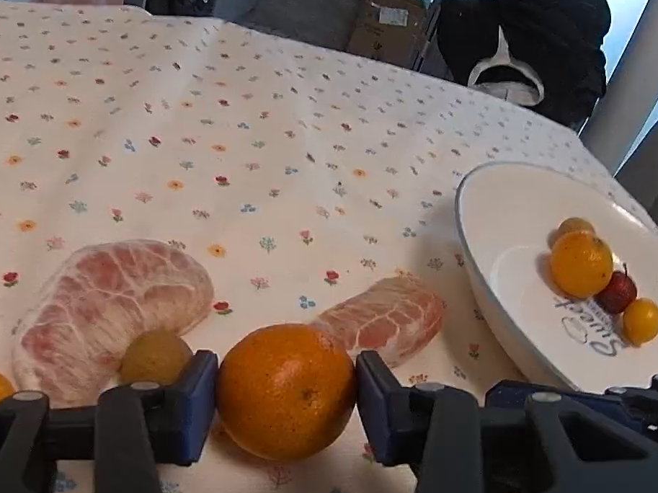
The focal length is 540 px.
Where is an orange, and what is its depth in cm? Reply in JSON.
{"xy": [285, 390], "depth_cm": 13.1}
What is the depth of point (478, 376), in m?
0.216
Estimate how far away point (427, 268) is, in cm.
26.5
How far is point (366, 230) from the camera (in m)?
0.277
